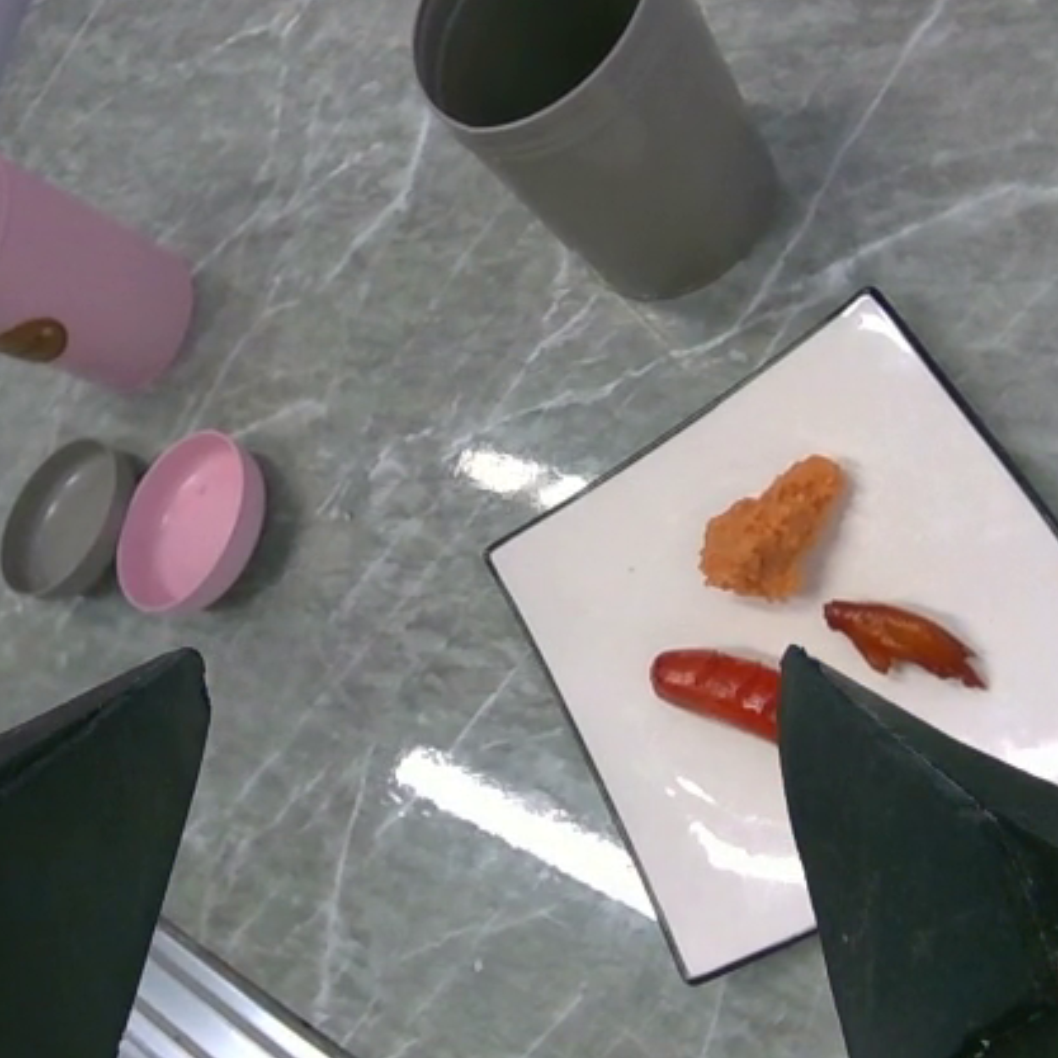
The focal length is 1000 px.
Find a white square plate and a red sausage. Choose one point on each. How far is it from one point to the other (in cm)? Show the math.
White square plate: at (945, 531), depth ≈ 39.8 cm
Red sausage: at (714, 683), depth ≈ 41.2 cm
Offset in the image plane ≈ 11.0 cm
Depth offset = 41.2 - 39.8 = 1.4 cm
Distance = sqrt(offset in the image plane^2 + depth offset^2) = sqrt(11.0^2 + 1.4^2) = 11.1 cm
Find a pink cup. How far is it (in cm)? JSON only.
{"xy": [13, 262], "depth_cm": 55.0}
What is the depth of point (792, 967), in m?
0.41
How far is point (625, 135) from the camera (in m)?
0.38
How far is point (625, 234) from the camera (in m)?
0.43
